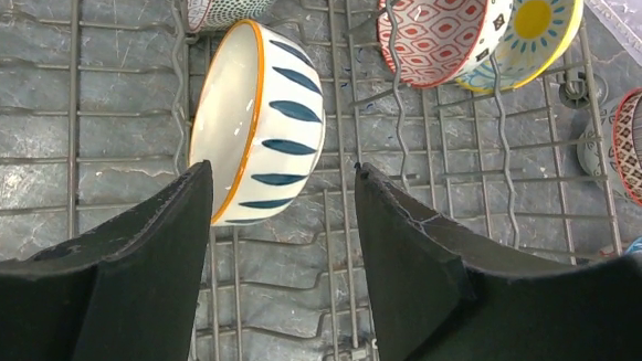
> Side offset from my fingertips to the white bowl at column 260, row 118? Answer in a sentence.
I'd say 0.010 meters to the left.
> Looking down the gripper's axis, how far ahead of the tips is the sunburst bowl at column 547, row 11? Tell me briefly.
The sunburst bowl at column 547, row 11: 0.199 meters.
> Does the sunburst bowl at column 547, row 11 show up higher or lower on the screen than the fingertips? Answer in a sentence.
The sunburst bowl at column 547, row 11 is higher in the photo.
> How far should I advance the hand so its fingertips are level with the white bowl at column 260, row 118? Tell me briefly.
0.039 meters from the fingertips.
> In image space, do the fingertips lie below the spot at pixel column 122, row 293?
No.
